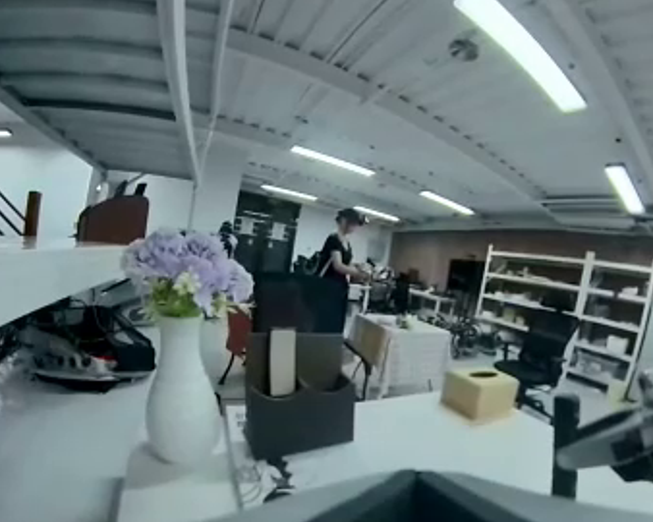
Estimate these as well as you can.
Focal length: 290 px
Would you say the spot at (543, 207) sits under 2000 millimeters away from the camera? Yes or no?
No.
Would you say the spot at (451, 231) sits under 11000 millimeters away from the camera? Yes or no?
Yes.
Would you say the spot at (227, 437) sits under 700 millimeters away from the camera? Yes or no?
Yes.
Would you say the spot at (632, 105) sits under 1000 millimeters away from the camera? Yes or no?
No.
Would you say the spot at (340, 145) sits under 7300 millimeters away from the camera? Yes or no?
Yes.
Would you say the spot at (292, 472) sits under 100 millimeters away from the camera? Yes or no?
No.
